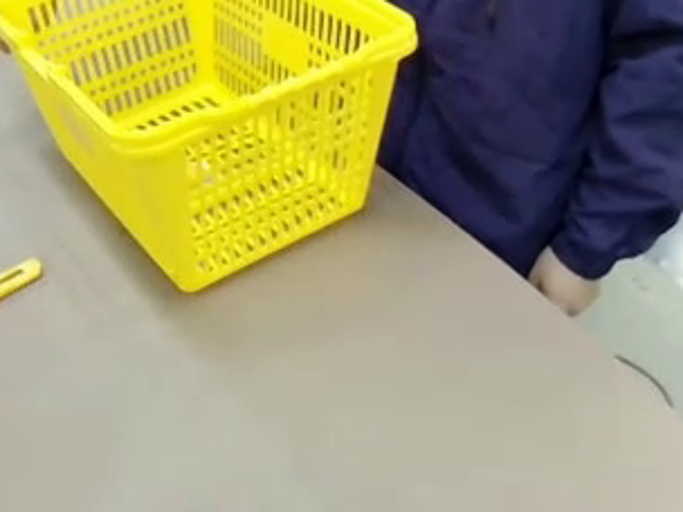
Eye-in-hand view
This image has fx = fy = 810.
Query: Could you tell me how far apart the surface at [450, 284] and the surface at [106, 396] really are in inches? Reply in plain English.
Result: The direct distance between the surface at [450, 284] and the surface at [106, 396] works out to 11.5 inches.
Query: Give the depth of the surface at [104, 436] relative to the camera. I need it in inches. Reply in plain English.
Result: The distance from the camera to the surface at [104, 436] comes out to 22.2 inches.
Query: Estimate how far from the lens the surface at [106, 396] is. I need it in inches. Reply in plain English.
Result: In camera coordinates, the surface at [106, 396] has a depth of 23.3 inches.
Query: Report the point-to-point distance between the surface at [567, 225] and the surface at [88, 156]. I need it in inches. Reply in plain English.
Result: From the surface at [567, 225] to the surface at [88, 156] it is 17.2 inches.
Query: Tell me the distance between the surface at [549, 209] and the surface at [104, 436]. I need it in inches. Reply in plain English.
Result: distance from the surface at [549, 209] to the surface at [104, 436] is roughly 17.7 inches
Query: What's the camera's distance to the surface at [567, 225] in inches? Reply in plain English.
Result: In camera coordinates, the surface at [567, 225] has a depth of 29.5 inches.
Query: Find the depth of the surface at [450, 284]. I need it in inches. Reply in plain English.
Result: From the lens, the surface at [450, 284] is about 26.6 inches away.
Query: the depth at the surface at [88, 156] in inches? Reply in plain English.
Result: Along the camera's viewing axis, the surface at [88, 156] is 26.5 inches out.
